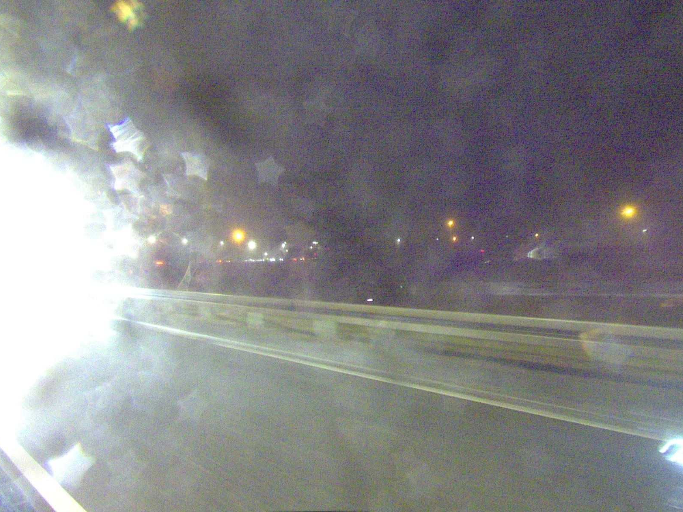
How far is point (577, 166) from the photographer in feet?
39.5

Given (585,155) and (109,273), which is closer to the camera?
(585,155)

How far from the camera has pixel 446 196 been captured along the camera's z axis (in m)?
11.7

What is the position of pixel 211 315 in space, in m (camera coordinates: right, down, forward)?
(-3.26, 1.45, 10.51)

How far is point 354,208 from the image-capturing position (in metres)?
13.1

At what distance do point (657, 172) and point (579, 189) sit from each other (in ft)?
6.92

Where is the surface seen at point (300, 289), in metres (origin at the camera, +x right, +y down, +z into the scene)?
(-1.44, 1.13, 14.87)

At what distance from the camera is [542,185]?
11.0m

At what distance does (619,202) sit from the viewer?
11.4 m

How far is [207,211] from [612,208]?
36.8 feet

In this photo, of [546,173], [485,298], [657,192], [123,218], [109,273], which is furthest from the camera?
[109,273]

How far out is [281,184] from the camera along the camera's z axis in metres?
20.8

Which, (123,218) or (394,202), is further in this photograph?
(123,218)

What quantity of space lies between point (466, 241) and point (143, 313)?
906cm

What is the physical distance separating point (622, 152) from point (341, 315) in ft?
28.2

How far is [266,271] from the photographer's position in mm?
14898

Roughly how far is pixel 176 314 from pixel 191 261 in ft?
28.2

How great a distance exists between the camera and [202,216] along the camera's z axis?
34.8ft

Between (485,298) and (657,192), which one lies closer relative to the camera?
(485,298)

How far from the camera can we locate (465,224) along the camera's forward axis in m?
13.7

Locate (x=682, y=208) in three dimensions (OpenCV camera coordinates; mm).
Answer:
(7705, -1057, 9987)

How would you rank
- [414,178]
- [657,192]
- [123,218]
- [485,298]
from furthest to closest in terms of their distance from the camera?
[123,218] → [414,178] → [657,192] → [485,298]

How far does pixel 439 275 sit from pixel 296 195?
1244 centimetres
